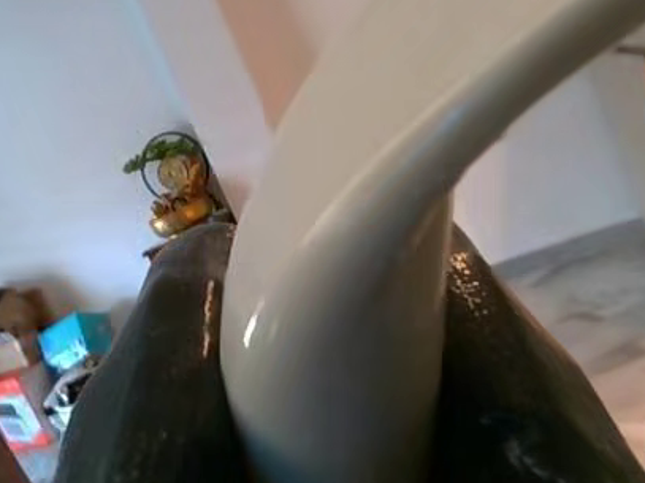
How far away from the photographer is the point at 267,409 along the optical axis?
0.059 meters

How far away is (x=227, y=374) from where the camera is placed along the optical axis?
6.2 centimetres

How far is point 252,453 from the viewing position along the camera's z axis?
61mm

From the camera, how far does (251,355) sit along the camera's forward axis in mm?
59

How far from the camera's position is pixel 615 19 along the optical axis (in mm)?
65

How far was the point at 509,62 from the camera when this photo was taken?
6.7 centimetres

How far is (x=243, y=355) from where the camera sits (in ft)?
0.196
